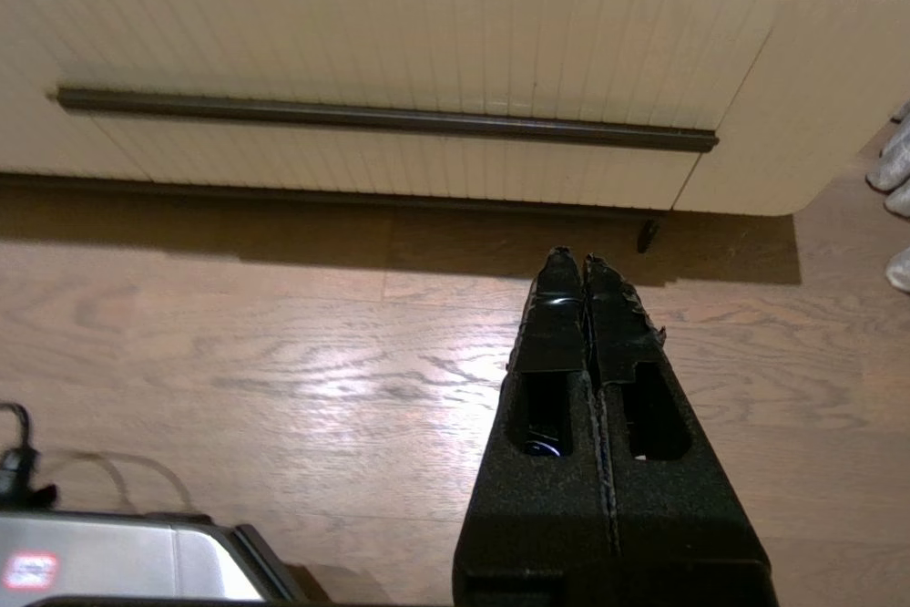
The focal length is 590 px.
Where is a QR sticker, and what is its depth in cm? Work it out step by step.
Location: (30, 570)
Edges: (5, 570), (56, 570)
Apparent size = 56 - 5 = 51 px
Actual size ≈ 3.6 cm
Depth = focal length * actual size / apparent size = 590 * 3.6 / 51 = 41.6 cm
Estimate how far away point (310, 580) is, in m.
0.648
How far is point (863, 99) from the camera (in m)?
0.492
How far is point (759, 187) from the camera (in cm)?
62.8
